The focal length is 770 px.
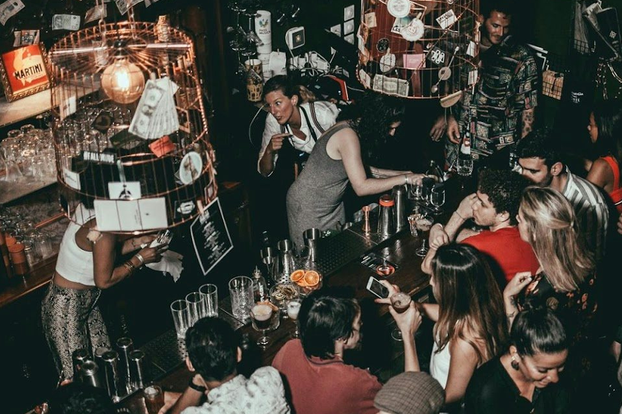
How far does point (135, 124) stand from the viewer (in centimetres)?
251

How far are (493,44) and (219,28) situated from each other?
218 centimetres

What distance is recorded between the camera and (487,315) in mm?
3522

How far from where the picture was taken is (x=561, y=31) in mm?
7390

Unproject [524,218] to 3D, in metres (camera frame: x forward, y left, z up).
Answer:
(3.97, -1.12, -0.06)

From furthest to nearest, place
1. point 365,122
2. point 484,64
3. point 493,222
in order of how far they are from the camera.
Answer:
point 484,64, point 365,122, point 493,222

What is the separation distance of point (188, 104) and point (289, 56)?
3676 mm

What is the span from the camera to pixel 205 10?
5.38 m

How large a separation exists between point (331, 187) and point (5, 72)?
2055mm

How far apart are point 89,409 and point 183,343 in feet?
4.05

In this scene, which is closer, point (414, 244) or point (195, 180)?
point (195, 180)

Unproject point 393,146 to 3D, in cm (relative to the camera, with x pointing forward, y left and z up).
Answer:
(710, -76, 56)

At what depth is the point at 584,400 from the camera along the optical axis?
179 inches

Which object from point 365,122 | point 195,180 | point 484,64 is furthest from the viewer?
point 484,64

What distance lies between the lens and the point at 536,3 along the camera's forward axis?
7516 mm

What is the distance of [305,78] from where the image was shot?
6.52 m

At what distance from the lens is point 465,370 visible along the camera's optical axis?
3.50 metres

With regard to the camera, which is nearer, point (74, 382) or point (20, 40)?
point (74, 382)

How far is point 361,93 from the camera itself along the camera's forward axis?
6.59 metres

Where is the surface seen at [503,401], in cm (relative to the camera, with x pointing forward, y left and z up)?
(318, -81, -82)

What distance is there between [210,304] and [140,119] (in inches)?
68.5

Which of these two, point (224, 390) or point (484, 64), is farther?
point (484, 64)

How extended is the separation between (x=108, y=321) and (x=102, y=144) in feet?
4.41
